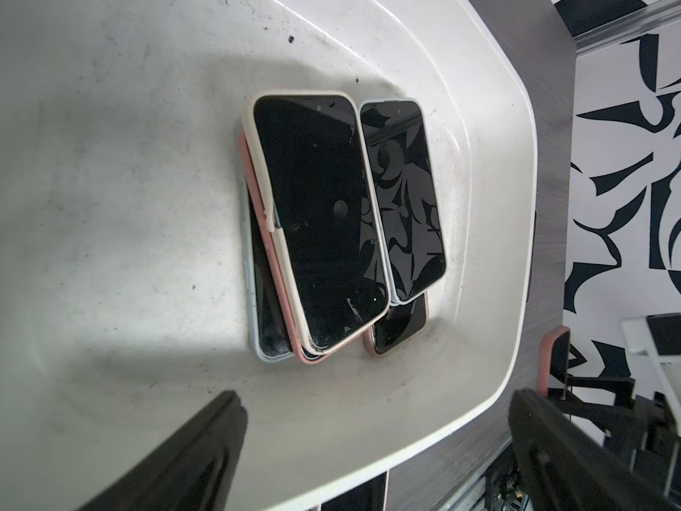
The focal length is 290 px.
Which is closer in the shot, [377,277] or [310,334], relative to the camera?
[310,334]

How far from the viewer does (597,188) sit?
56.8 cm

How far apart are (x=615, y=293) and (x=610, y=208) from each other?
169 mm

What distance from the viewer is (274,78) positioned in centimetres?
18.8

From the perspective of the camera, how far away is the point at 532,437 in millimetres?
76

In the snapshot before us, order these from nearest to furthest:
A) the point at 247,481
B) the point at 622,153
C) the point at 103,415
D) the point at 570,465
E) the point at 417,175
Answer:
the point at 570,465 → the point at 247,481 → the point at 103,415 → the point at 417,175 → the point at 622,153

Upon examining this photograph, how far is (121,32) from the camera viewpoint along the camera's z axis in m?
0.15

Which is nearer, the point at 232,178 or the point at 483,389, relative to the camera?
the point at 232,178

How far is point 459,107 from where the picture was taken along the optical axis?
0.872 feet

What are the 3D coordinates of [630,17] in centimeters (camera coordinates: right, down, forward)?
(56.6, -43.5, 48.8)

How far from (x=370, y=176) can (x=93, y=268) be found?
6.14 inches

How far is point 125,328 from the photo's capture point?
15.6 cm

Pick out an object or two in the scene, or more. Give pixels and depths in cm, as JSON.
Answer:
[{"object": "cream-cased phone", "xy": [318, 221], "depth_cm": 17.3}, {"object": "tub", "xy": [525, 221], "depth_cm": 25.9}]

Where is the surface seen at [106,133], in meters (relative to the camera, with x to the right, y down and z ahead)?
(-0.110, -0.054, 0.147)

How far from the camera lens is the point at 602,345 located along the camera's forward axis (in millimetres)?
576

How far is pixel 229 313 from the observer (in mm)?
184

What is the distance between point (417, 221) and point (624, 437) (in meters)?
0.25

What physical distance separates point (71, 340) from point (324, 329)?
0.388 feet
